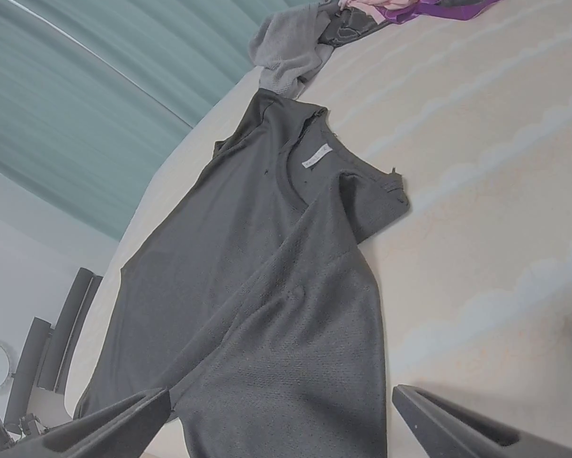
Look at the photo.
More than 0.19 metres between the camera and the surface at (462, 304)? no
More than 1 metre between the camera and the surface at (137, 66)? yes
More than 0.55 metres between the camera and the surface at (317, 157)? no
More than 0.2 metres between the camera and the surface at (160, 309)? yes
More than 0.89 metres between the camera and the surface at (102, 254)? yes
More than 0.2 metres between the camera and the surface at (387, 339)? no
